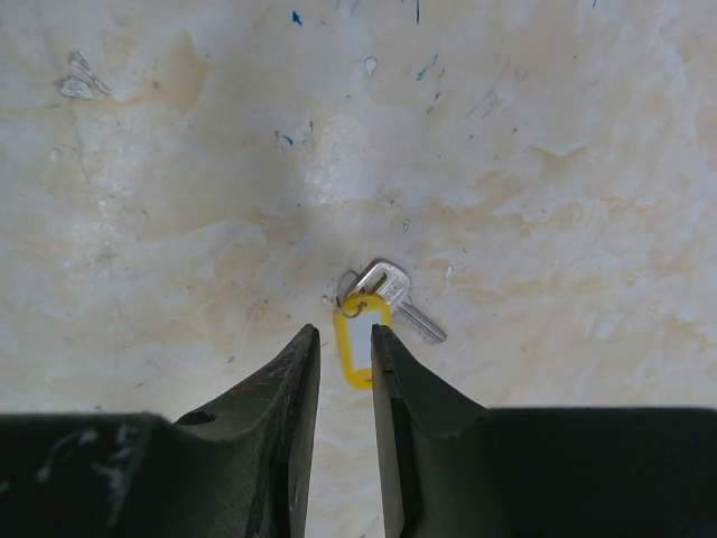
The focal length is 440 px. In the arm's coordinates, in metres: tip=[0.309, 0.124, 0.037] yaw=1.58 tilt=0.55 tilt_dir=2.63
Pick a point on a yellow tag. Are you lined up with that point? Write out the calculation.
Yellow tag: pixel (356, 350)
Where the gripper would land: (330, 301)
Error right in the image ≈ 0.010 m
Error up in the image ≈ -0.024 m
Image right, in the arm's axes = (cos(yaw), sin(yaw)) = (cos(1.58), sin(1.58)) = (-0.009, 1.000)
Image up, in the arm's axes = (-sin(yaw), cos(yaw)) = (-1.000, -0.009)
Move = error right × image right + error up × image up = 0.010 × (-0.009, 1.000) + (-0.024) × (-1.000, -0.009) = (0.024, 0.010) m
New position = tip + move = (0.309, 0.124) + (0.024, 0.010) = (0.333, 0.134) m
Distance to move = √(0.024² + 0.010²) = 0.026 m
Lined up (within 0.02 m)? 0.026 ≥ 0.02, so no
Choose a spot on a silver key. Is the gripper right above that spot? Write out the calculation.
Silver key: pixel (394, 294)
Where the gripper would land: (330, 301)
Error right in the image ≈ 0.026 m
Error up in the image ≈ -0.001 m
Image right, in the arm's axes = (cos(yaw), sin(yaw)) = (cos(1.58), sin(1.58)) = (-0.009, 1.000)
Image up, in the arm's axes = (-sin(yaw), cos(yaw)) = (-1.000, -0.009)
Move = error right × image right + error up × image up = 0.026 × (-0.009, 1.000) + (-0.001) × (-1.000, -0.009) = (0.001, 0.026) m
New position = tip + move = (0.309, 0.124) + (0.001, 0.026) = (0.310, 0.150) m
Distance to move = √(0.001² + 0.026²) = 0.026 m
Lined up (within 0.02 m)? 0.026 ≥ 0.02, so no
